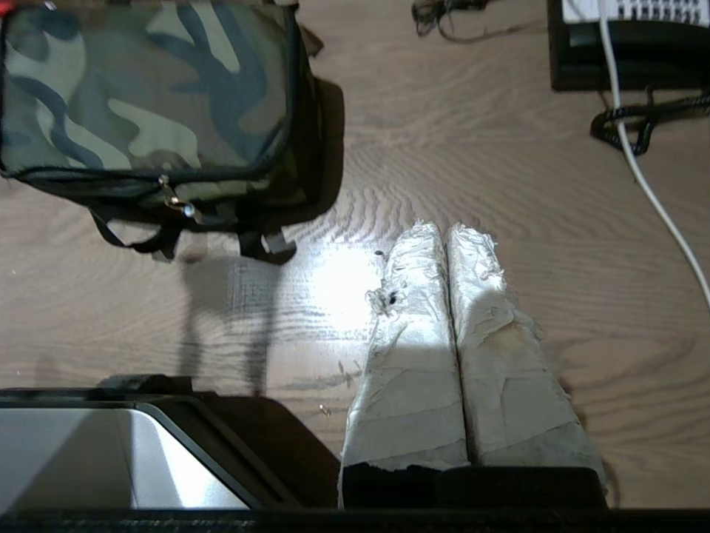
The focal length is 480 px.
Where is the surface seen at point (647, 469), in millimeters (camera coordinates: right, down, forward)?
(363, 252, 555)

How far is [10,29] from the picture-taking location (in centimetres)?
54.8

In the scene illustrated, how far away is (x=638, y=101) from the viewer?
1.993 ft

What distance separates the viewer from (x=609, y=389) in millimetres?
573

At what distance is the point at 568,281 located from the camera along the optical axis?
597mm

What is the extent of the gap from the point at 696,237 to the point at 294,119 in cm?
52.7

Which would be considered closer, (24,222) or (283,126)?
(283,126)

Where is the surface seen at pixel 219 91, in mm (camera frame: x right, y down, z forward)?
(-140, -183, 514)

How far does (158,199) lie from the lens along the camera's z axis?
0.54 meters

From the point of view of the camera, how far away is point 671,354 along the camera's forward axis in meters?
0.57

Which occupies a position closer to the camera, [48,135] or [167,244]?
[48,135]

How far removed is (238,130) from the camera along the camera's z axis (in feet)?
1.68

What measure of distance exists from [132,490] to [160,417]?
0.06 m

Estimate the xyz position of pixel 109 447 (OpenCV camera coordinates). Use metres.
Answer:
(-0.190, 0.141, 0.389)

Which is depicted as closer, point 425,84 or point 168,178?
point 168,178

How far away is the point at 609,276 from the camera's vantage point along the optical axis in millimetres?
591

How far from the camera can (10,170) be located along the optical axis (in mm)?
527

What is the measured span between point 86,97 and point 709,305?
769 millimetres

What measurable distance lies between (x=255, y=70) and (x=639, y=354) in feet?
1.86

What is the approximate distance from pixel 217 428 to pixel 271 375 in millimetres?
196

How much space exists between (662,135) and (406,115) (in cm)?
34.9
